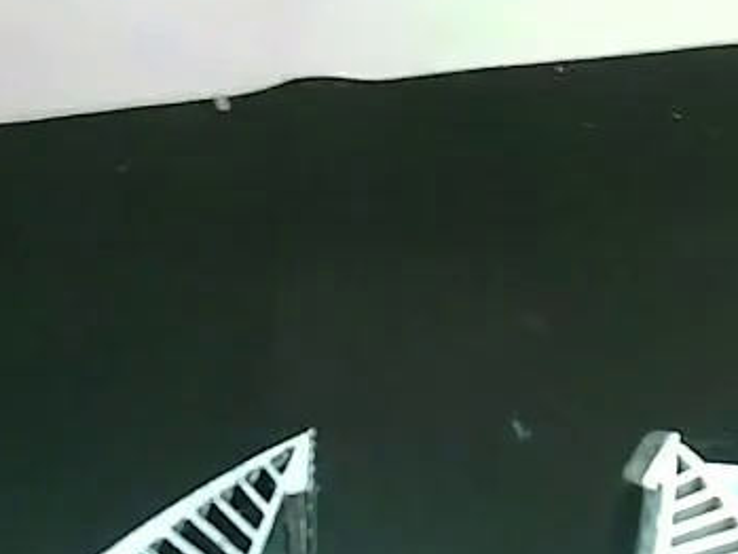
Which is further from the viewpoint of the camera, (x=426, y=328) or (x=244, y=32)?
(x=244, y=32)

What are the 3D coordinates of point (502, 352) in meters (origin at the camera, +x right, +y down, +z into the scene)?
(0.057, 0.032, 0.405)

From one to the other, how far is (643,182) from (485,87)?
0.10 m

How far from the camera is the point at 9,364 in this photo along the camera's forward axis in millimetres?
458

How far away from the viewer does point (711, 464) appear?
0.36 meters

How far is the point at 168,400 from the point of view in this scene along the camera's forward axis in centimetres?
42.6

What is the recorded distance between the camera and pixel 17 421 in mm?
439

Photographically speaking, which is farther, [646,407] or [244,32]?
[244,32]

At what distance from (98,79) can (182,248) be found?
18.2 centimetres

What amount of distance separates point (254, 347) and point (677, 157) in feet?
0.70

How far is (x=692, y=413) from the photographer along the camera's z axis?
0.38 m

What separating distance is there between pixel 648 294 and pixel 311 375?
0.491 ft

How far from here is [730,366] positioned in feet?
1.25

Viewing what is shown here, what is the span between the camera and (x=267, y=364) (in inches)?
16.74

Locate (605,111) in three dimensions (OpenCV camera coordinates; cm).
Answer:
(11.6, -8.1, 46.9)

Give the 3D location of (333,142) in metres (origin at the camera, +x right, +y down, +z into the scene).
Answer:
(-0.018, -0.069, 0.493)

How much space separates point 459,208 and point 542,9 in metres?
0.15

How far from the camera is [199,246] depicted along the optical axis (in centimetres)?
47.4

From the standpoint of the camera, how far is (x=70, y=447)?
424 mm

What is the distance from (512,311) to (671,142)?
0.385ft
